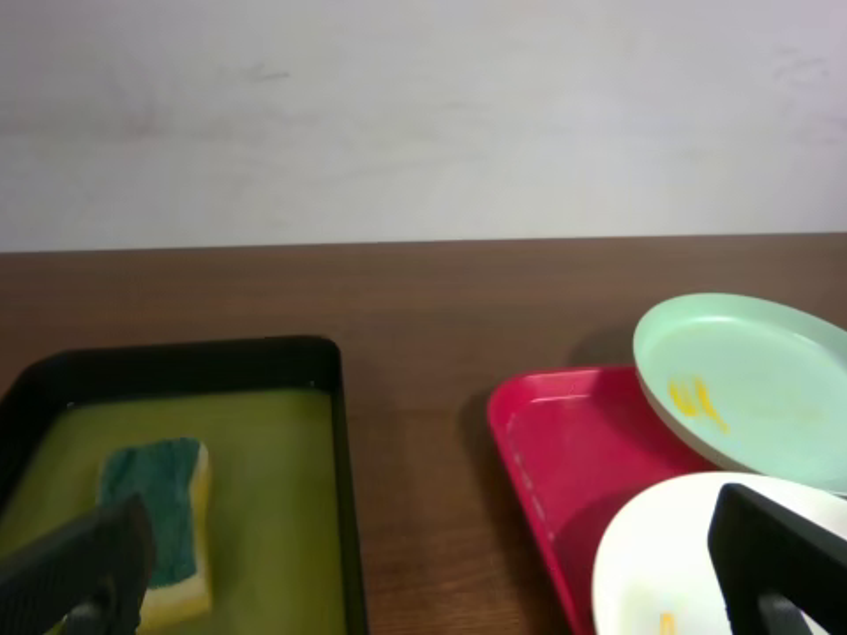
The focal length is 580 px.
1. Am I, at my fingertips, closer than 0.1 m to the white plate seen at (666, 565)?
Nope
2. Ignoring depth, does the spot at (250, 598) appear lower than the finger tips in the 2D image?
Yep.
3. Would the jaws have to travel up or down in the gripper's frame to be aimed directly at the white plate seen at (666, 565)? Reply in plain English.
For pointing at the white plate seen at (666, 565), the required vertical shift in the gripper's own frame is down.
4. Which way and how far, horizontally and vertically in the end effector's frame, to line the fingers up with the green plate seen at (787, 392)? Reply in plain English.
Aligning the claw with the green plate seen at (787, 392) in the tool frame takes 24.9 cm right and 15.0 cm down.
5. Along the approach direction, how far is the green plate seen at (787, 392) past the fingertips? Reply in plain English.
Along the tool axis, the green plate seen at (787, 392) sits beyond the tool tip by 26.7 cm.
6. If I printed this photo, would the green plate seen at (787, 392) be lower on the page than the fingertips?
Nope.
